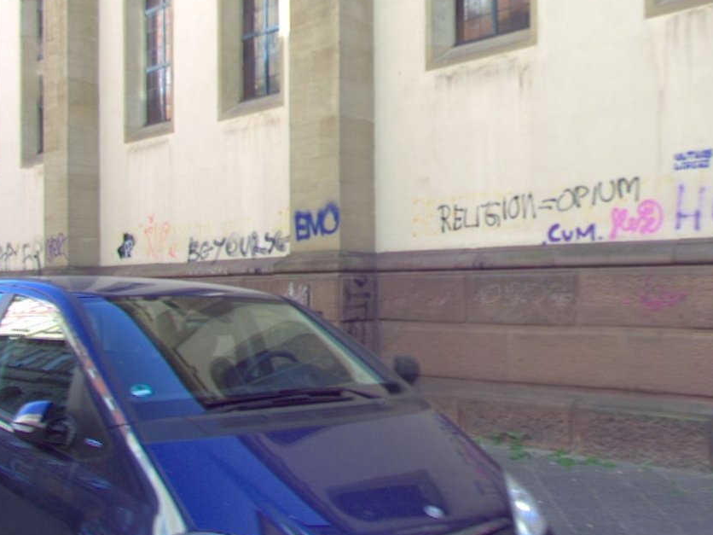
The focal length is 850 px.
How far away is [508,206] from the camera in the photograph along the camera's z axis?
7.59 meters

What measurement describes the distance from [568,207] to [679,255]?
114 cm

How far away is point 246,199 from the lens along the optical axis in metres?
10.5

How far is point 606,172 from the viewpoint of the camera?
269 inches

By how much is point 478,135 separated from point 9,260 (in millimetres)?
10683

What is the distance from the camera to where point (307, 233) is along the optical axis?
349 inches

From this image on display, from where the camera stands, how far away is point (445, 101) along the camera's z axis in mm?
8134

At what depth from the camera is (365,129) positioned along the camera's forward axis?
28.8ft

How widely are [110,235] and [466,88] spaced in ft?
22.9

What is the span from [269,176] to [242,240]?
0.87 metres

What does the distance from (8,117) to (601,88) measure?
12063 mm

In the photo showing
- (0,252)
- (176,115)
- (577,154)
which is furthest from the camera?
(0,252)

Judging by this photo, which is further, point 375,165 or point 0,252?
point 0,252

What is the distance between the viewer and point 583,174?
702cm

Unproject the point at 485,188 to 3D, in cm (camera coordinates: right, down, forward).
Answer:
(120, -70, 776)

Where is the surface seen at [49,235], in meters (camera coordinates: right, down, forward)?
(-4.57, -0.46, 13.34)

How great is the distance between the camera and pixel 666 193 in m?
6.44

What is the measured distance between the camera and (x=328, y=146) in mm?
8637

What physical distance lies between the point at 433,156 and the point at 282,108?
2433 millimetres

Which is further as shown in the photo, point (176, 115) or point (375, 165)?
point (176, 115)

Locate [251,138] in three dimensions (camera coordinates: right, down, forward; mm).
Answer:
(-1237, -1502, 10414)

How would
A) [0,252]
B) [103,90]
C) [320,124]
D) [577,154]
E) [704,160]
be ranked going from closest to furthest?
[704,160] < [577,154] < [320,124] < [103,90] < [0,252]

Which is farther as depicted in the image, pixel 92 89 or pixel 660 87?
pixel 92 89
